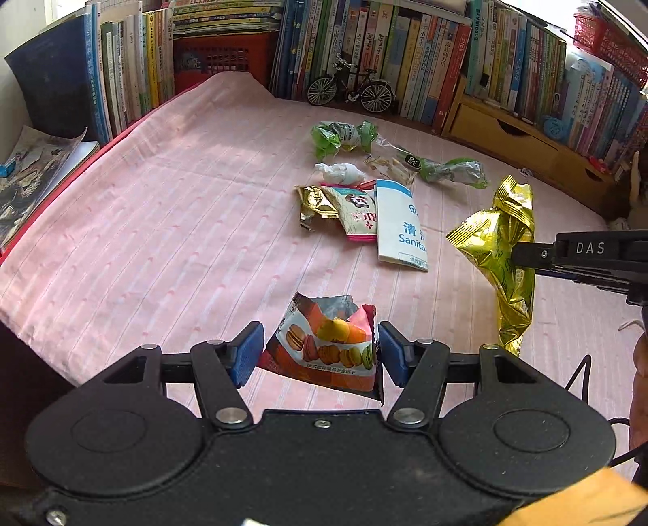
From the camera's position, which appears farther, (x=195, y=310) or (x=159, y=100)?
(x=159, y=100)

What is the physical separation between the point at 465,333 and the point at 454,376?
0.688 feet

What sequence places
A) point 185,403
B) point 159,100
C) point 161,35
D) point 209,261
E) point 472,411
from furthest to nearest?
point 159,100 > point 161,35 > point 209,261 > point 185,403 > point 472,411

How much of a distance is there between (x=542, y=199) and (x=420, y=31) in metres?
0.391

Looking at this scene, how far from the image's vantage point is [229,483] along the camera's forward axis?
0.131 feet

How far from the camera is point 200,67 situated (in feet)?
1.728

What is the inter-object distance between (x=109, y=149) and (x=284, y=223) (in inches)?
11.15

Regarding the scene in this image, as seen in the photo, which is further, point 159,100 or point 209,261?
point 159,100

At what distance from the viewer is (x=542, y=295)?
1.008 feet

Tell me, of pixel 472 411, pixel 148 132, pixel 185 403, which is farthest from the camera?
pixel 148 132

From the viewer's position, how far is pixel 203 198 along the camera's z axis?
0.342 meters

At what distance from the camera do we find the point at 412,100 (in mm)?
542

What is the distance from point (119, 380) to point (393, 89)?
62.3 centimetres

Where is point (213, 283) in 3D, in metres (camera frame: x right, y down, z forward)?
(-0.103, 0.026, 0.274)

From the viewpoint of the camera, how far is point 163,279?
0.268m

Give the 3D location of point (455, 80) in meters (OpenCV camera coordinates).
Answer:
(0.246, -0.324, 0.454)

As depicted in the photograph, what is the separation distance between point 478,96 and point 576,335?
0.475m

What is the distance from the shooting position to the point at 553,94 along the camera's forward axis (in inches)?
16.78

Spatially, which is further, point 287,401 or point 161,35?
point 161,35

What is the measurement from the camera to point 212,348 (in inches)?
3.70

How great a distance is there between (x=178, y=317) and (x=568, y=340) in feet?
1.430

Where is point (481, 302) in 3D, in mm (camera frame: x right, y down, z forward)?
(173, 51, 295)

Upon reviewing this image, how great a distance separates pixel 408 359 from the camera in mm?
96
